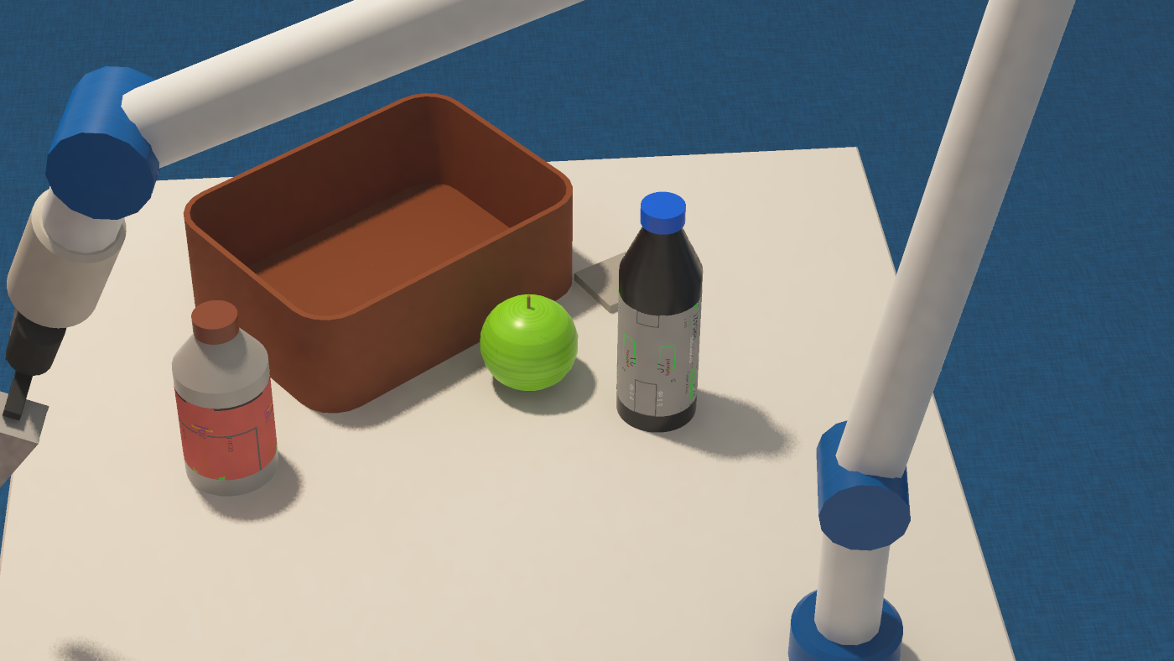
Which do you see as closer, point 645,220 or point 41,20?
point 645,220

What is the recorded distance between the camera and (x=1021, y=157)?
10.700 feet

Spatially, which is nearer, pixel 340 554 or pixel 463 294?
pixel 340 554

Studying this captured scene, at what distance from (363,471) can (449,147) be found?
0.330 meters

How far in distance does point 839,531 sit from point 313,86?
17.19 inches

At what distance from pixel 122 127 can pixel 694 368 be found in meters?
0.588

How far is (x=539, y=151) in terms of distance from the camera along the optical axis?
10.706ft

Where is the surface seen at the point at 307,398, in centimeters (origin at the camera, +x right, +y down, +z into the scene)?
(-19.7, 4.7, 168.2)

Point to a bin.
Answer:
(376,238)

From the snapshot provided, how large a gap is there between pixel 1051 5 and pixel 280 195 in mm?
771

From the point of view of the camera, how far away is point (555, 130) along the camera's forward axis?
3.302 meters

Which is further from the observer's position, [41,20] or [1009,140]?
[41,20]

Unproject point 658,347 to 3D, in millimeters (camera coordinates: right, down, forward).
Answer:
(49, 12, 1621)

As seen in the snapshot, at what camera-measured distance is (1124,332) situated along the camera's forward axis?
297.6 cm

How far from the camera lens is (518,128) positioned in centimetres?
330.4

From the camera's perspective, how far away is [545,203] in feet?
5.871

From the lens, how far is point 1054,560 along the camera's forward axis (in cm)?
267.0

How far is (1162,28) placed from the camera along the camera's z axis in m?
3.512
